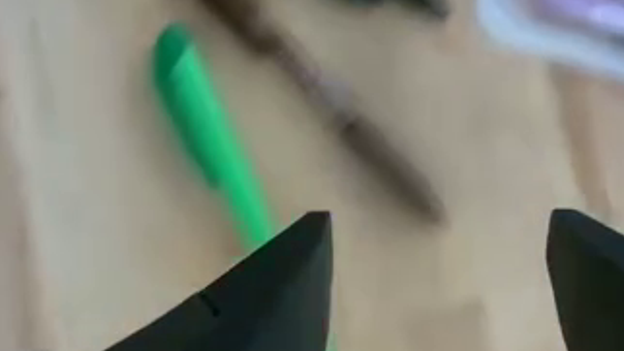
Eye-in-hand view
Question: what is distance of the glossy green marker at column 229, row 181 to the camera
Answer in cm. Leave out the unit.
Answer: 20.8

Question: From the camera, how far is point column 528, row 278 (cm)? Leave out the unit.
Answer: 21.3

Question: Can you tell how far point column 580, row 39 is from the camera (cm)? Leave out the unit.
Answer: 21.2

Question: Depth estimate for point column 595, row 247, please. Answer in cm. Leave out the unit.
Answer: 8.6

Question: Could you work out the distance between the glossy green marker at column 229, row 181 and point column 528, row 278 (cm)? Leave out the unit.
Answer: 10.6

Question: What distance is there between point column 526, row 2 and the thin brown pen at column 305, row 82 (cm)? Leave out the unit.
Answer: 8.3

